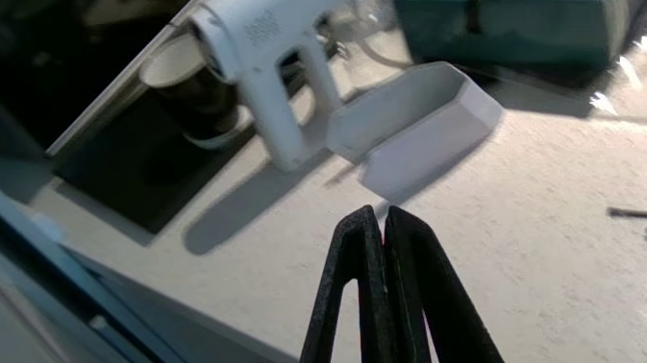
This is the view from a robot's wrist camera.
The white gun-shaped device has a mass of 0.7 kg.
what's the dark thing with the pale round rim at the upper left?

a cup

Guess how far the surface at (640, 311) is from the lens. [cm] No need to be exact. Reply in plain English.

42 cm or so.

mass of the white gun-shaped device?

0.7 kg

Give the depth of the white spray gun at pixel (289, 17) relative to the camera. [cm] No need to be exact. Reply in plain English.

About 59 cm.

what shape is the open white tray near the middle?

elongated, with angled corners

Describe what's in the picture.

A black gripper points at a pale speckled surface holding a white gun-shaped device, an open white angular tray, a dark cup and a dark green object.

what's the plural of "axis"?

axes

